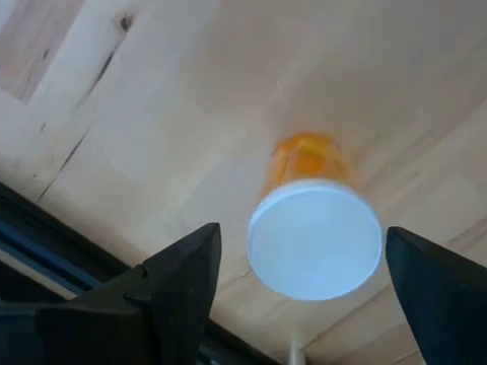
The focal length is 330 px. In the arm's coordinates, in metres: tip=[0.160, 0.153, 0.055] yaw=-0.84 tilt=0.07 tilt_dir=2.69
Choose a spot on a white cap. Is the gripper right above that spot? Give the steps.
White cap: at (314, 238)
Where the gripper would land: (309, 242)
Error right in the image: about 0.001 m
Error up in the image: about 0.004 m
Image right, in the arm's axes = (cos(yaw), sin(yaw)) = (cos(-0.84), sin(-0.84)) = (0.667, -0.745)
Image up, in the arm's axes = (-sin(yaw), cos(yaw)) = (0.745, 0.667)
Move = error right * image right + error up * image up = 0.001 * (0.667, -0.745) + 0.004 * (0.745, 0.667) = (0.004, 0.002) m
Goal = tip + move = (0.160, 0.153) + (0.004, 0.002) = (0.164, 0.155) m
Distance to move = sqrt(0.004^2 + 0.002^2) = 0.004 m
Lined up (within 0.02 m)? 0.004 < 0.02, so yes
